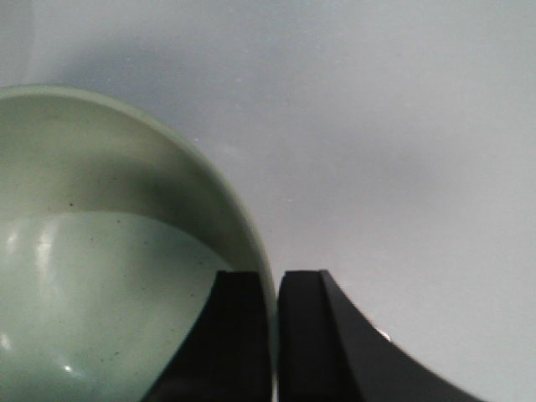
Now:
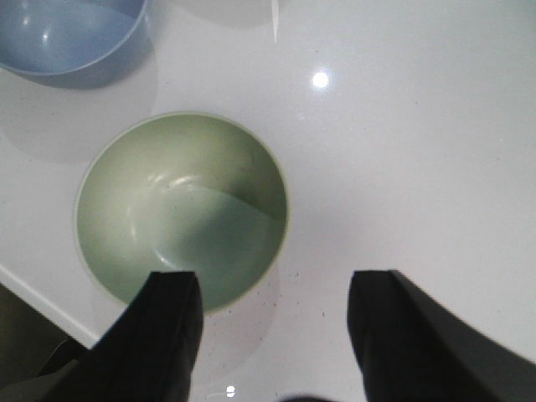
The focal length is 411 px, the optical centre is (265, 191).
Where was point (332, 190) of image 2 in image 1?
[350, 175]
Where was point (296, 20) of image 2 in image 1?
out of view
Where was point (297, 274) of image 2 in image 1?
hidden
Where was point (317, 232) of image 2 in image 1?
[328, 247]
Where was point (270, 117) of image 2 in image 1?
[236, 50]
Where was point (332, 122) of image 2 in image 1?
[345, 50]
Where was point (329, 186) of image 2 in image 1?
[344, 168]
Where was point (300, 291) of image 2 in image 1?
hidden
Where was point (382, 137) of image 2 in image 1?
[436, 71]
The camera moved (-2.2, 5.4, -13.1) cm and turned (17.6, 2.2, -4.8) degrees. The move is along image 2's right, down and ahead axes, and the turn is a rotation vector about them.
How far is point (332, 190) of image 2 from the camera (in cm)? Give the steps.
Match in image 1: (350, 175)
Lens distortion: small
Without the rotation = (350, 175) rotated by (-17.6, -2.2, 4.8) degrees = (332, 310)
Parallax in y = 310 − 190 = 120 px
Pixels from centre = 310 − 191 = 119 px
Depth = (focal length × move down − pixels from centre × move ahead) / parallax = (411 × 5.4 − 119 × (-13.1)) / 120 = (2219.4 − (-1558.9)) / 120 = 3778.3 / 120 = 31.5 cm
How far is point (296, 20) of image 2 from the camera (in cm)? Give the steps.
Match in image 1: out of view, so can't triangulate
Depth by eye ≈ 35.7 cm
